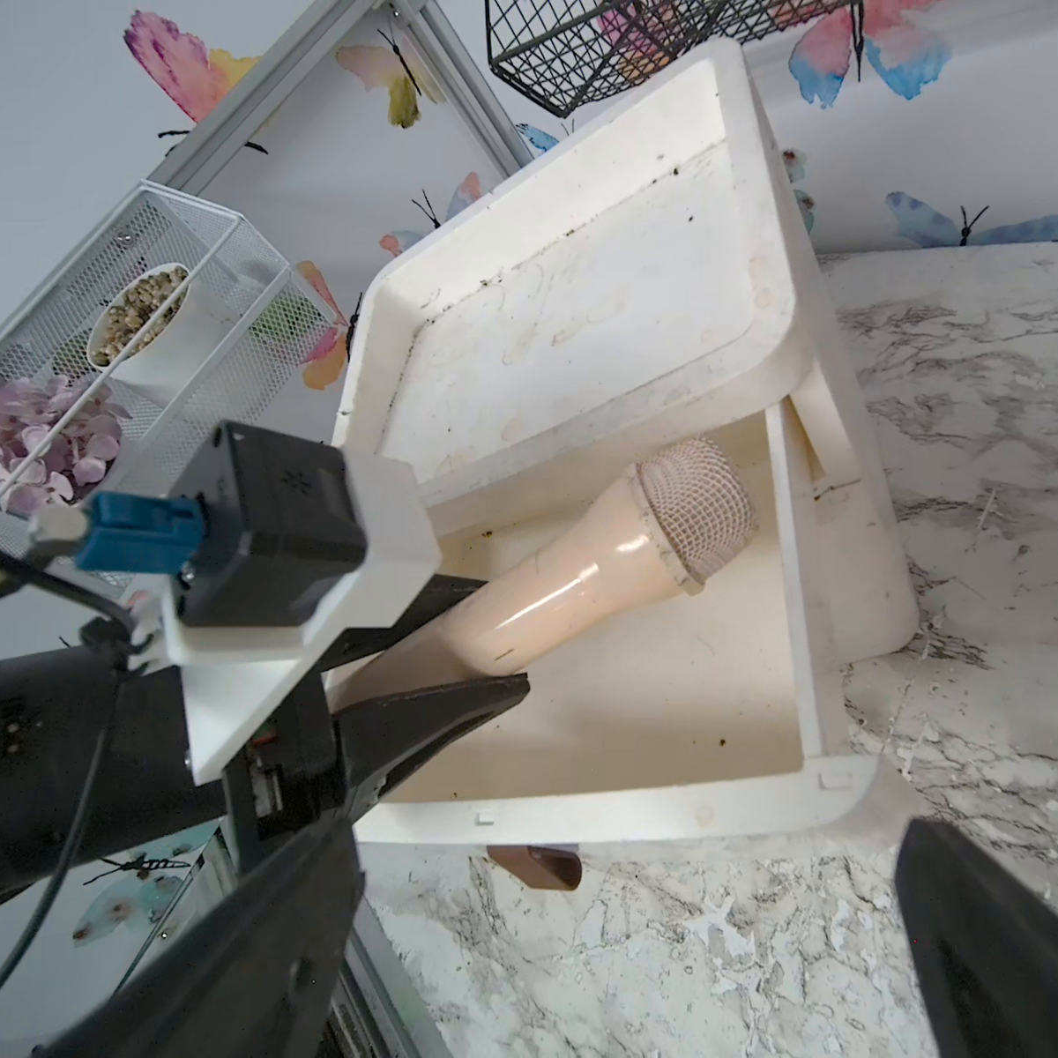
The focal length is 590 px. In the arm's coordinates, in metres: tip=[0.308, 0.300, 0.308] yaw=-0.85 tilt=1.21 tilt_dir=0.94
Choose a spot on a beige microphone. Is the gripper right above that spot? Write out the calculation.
Beige microphone: at (584, 567)
Spot straight below the gripper: (916, 988)
Error right in the picture: about -0.034 m
Error up in the picture: about 0.091 m
Picture right, in the arm's axes = (cos(yaw), sin(yaw)) = (cos(-0.85), sin(-0.85)) = (0.660, -0.751)
Picture up, in the arm's axes = (-sin(yaw), cos(yaw)) = (0.751, 0.660)
Move = error right * picture right + error up * picture up = -0.034 * (0.660, -0.751) + 0.091 * (0.751, 0.660) = (0.046, 0.086) m
Goal = tip + move = (0.308, 0.300) + (0.046, 0.086) = (0.354, 0.386) m
Distance to move = sqrt(0.046^2 + 0.086^2) = 0.098 m
Lined up (within 0.02 m)? 0.098 >= 0.02, so no
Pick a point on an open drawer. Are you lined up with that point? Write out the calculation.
Open drawer: at (793, 594)
Spot straight below the gripper: (916, 988)
Error right in the picture: about 0.023 m, after correcting for the viewing angle (in raw pixels, the point is left of the landing spot)
Error up in the picture: about 0.079 m
Picture right, in the arm's axes = (cos(yaw), sin(yaw)) = (cos(-0.85), sin(-0.85)) = (0.660, -0.751)
Picture up, in the arm's axes = (-sin(yaw), cos(yaw)) = (0.751, 0.660)
Move = error right * picture right + error up * picture up = 0.023 * (0.660, -0.751) + 0.079 * (0.751, 0.660) = (0.075, 0.035) m
Goal = tip + move = (0.308, 0.300) + (0.075, 0.035) = (0.383, 0.335) m
Distance to move = sqrt(0.075^2 + 0.035^2) = 0.083 m
Lined up (within 0.02 m)? 0.083 >= 0.02, so no
